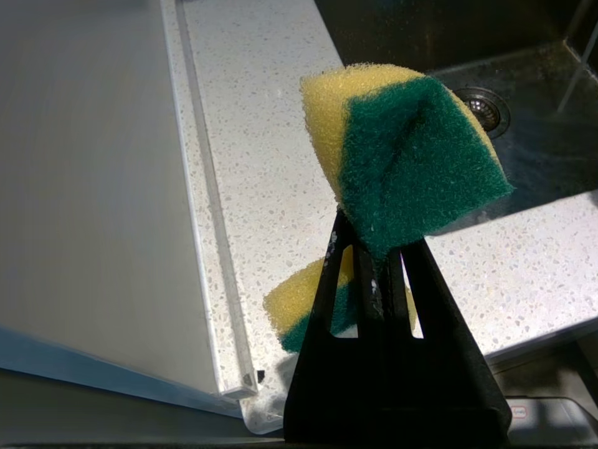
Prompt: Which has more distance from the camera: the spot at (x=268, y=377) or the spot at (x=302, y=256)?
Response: The spot at (x=302, y=256) is further away.

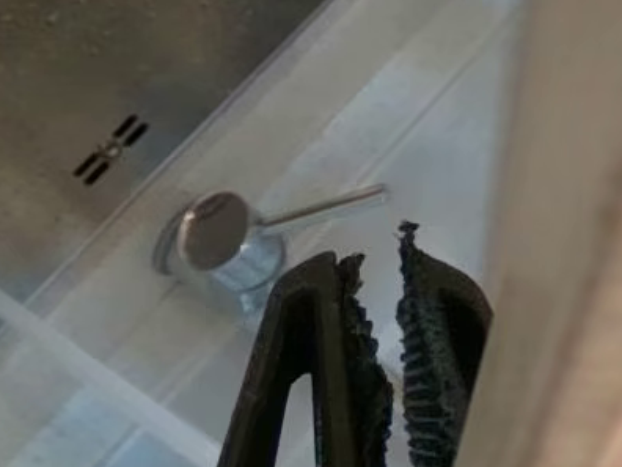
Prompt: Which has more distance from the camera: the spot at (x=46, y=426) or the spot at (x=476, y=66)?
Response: The spot at (x=476, y=66) is further away.

